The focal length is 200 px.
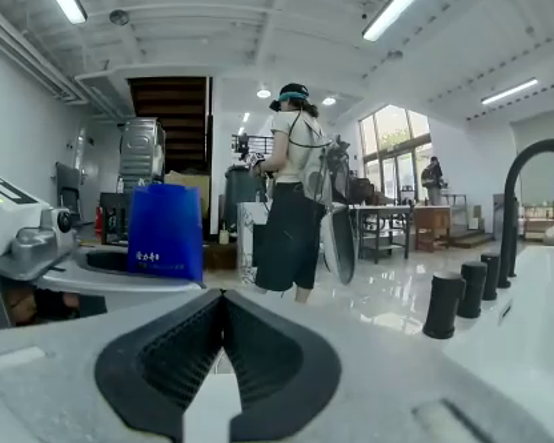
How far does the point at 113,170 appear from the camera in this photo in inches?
119.81

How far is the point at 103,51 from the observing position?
1375 mm

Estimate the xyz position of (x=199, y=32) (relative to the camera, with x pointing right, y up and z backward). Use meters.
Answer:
(-0.787, 2.214, -1.601)

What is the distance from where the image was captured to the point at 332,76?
2636 millimetres

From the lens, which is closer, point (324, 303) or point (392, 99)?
point (324, 303)

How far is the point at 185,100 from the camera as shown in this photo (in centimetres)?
264.3

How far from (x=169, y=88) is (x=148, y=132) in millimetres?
980

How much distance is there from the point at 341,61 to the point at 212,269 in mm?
3307

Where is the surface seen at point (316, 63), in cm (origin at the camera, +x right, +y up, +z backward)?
(69.1, 223.0, -242.2)

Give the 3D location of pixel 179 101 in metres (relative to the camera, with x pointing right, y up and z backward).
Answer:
(-1.533, 1.966, -2.632)

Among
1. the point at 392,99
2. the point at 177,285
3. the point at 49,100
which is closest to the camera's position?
the point at 177,285

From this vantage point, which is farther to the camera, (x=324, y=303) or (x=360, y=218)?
(x=360, y=218)

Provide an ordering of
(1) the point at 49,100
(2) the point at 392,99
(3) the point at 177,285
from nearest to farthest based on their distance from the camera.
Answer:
(3) the point at 177,285 < (1) the point at 49,100 < (2) the point at 392,99

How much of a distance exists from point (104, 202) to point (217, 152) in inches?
60.69

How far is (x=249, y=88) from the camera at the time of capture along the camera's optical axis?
9.091 ft

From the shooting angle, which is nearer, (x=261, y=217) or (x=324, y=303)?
(x=324, y=303)

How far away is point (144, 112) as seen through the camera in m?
2.500

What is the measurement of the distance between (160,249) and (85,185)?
172.01 inches

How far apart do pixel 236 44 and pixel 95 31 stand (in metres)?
1.805

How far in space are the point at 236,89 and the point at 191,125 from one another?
1.000 metres

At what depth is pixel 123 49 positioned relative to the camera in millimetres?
1493

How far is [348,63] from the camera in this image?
2417 millimetres

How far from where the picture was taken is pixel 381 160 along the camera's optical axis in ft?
16.176
